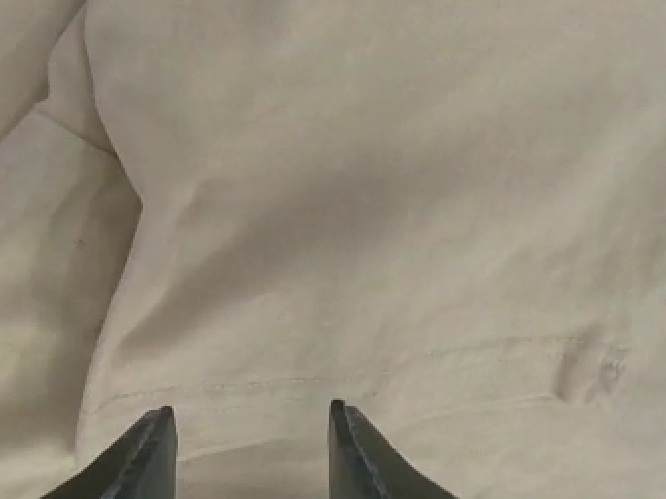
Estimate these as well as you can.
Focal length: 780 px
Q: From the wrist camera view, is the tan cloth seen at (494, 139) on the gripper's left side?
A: no
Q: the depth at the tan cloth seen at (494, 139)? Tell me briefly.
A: Approximately 8.3 in.
